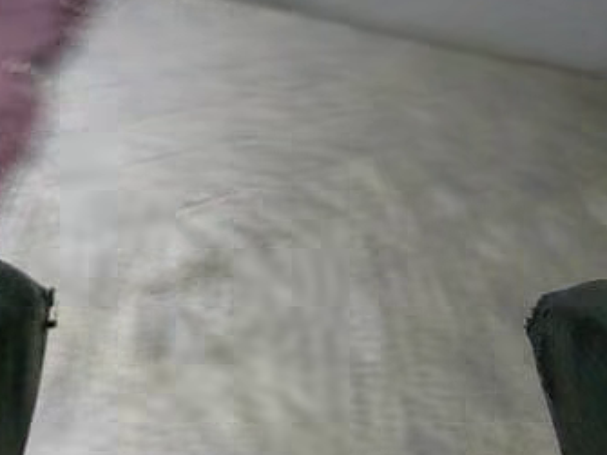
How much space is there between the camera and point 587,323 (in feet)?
0.297

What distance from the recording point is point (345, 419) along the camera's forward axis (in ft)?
1.901

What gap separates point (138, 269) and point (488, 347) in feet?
1.095

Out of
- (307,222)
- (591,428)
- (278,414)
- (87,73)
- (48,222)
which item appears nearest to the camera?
(591,428)

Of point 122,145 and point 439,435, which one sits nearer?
point 439,435

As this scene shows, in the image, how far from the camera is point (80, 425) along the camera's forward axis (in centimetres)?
50.4

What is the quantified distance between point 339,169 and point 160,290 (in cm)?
35.5

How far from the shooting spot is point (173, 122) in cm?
92.2

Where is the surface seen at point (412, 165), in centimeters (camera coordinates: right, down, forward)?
(14.1, -7.9, 99.7)

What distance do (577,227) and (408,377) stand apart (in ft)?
1.415

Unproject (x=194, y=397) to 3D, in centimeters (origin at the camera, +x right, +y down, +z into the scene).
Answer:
(-8.3, 13.0, 55.4)

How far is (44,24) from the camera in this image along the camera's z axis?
3.290 ft

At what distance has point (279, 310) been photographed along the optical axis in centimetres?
67.2

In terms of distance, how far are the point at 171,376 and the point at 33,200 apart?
0.854ft

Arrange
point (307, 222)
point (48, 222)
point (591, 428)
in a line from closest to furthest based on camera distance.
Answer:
point (591, 428) < point (48, 222) < point (307, 222)

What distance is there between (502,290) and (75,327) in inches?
17.64

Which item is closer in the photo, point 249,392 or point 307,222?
point 249,392

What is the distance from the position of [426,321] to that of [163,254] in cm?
25.8

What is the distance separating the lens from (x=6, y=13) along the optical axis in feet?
3.255

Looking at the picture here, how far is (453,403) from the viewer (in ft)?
2.071

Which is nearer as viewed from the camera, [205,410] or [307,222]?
[205,410]

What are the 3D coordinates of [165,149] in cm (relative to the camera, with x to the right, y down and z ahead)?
(-16.1, -9.0, 86.2)

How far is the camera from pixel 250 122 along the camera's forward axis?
97.7cm
